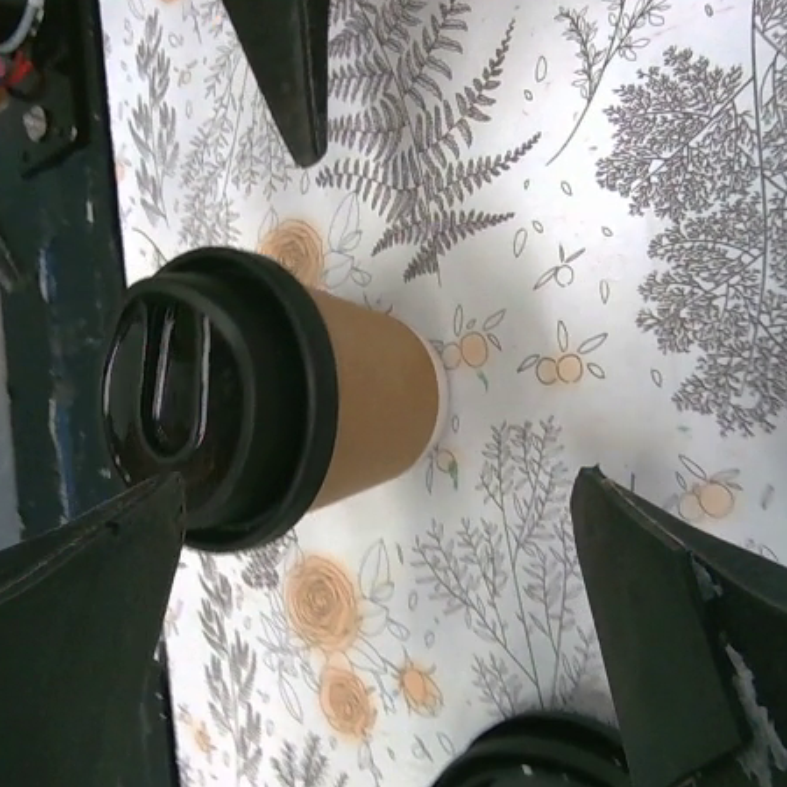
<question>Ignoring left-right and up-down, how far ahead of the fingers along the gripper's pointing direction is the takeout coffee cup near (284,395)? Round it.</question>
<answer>~3 centimetres.</answer>
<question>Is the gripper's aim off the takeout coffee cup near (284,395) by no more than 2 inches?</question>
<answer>Yes.</answer>
